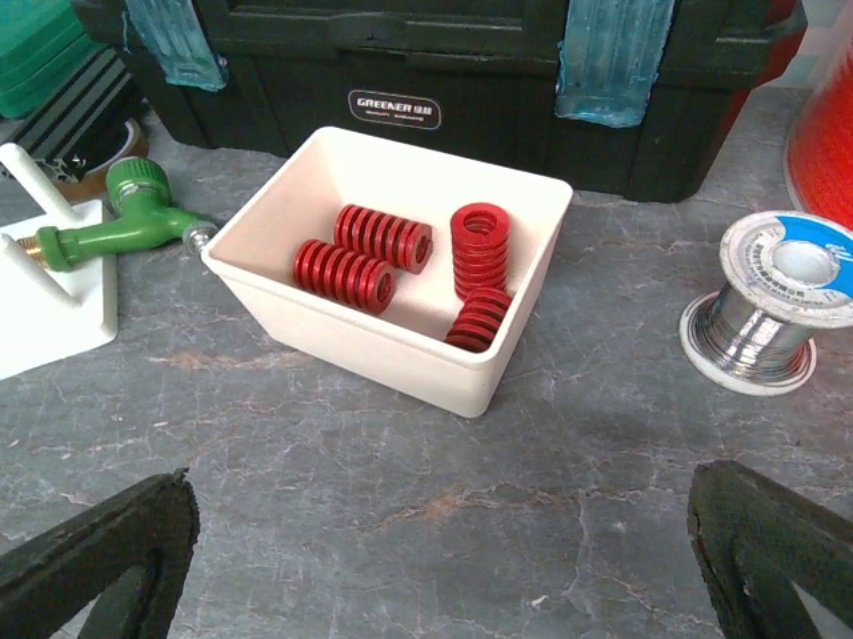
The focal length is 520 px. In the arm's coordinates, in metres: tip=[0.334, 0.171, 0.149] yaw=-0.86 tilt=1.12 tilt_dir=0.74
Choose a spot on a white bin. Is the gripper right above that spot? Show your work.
White bin: at (341, 167)
Going straight down, the gripper lands at: (449, 610)
Gap right in the picture ~ -0.056 m
Gap up in the picture ~ 0.214 m
Picture right, in the arm's axes = (cos(yaw), sin(yaw)) = (cos(-0.86), sin(-0.86)) = (0.652, -0.758)
Picture up, in the arm's axes = (-sin(yaw), cos(yaw)) = (0.758, 0.652)
Move = gap right * picture right + gap up * picture up = -0.056 * (0.652, -0.758) + 0.214 * (0.758, 0.652) = (0.126, 0.182) m
New position = tip + move = (0.334, 0.171) + (0.126, 0.182) = (0.460, 0.353) m
Distance to move = sqrt(0.126**2 + 0.182**2) = 0.221 m
Lined up (within 0.02 m)? 0.221 >= 0.02, so no
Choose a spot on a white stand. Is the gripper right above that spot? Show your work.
White stand: at (57, 316)
Going straight down, the gripper lands at: (449, 610)
Gap right in the picture ~ -0.224 m
Gap up in the picture ~ 0.146 m
Picture right, in the arm's axes = (cos(yaw), sin(yaw)) = (cos(-0.86), sin(-0.86)) = (0.652, -0.758)
Picture up, in the arm's axes = (-sin(yaw), cos(yaw)) = (0.758, 0.652)
Move = gap right * picture right + gap up * picture up = -0.224 * (0.652, -0.758) + 0.146 * (0.758, 0.652) = (-0.035, 0.265) m
New position = tip + move = (0.334, 0.171) + (-0.035, 0.265) = (0.299, 0.436) m
Distance to move = sqrt((-0.035)**2 + 0.265**2) = 0.267 m
Lined up (within 0.02 m)? 0.267 >= 0.02, so no
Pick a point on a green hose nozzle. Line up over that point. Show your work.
Green hose nozzle: at (149, 222)
Going straight down, the gripper lands at: (449, 610)
Gap right in the picture ~ -0.184 m
Gap up in the picture ~ 0.210 m
Picture right, in the arm's axes = (cos(yaw), sin(yaw)) = (cos(-0.86), sin(-0.86)) = (0.652, -0.758)
Picture up, in the arm's axes = (-sin(yaw), cos(yaw)) = (0.758, 0.652)
Move = gap right * picture right + gap up * picture up = -0.184 * (0.652, -0.758) + 0.210 * (0.758, 0.652) = (0.039, 0.276) m
New position = tip + move = (0.334, 0.171) + (0.039, 0.276) = (0.373, 0.447) m
Distance to move = sqrt(0.039**2 + 0.276**2) = 0.279 m
Lined up before the move (within 0.02 m)? 0.279 >= 0.02, so no
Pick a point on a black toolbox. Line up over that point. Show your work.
Black toolbox: at (455, 76)
Going straight down, the gripper lands at: (449, 610)
Gap right in the picture ~ 0.010 m
Gap up in the picture ~ 0.250 m
Picture right, in the arm's axes = (cos(yaw), sin(yaw)) = (cos(-0.86), sin(-0.86)) = (0.652, -0.758)
Picture up, in the arm's axes = (-sin(yaw), cos(yaw)) = (0.758, 0.652)
Move = gap right * picture right + gap up * picture up = 0.010 * (0.652, -0.758) + 0.250 * (0.758, 0.652) = (0.196, 0.155) m
New position = tip + move = (0.334, 0.171) + (0.196, 0.155) = (0.530, 0.326) m
Distance to move = sqrt(0.196**2 + 0.155**2) = 0.250 m
Lined up before the move (within 0.02 m)? 0.250 >= 0.02, so no
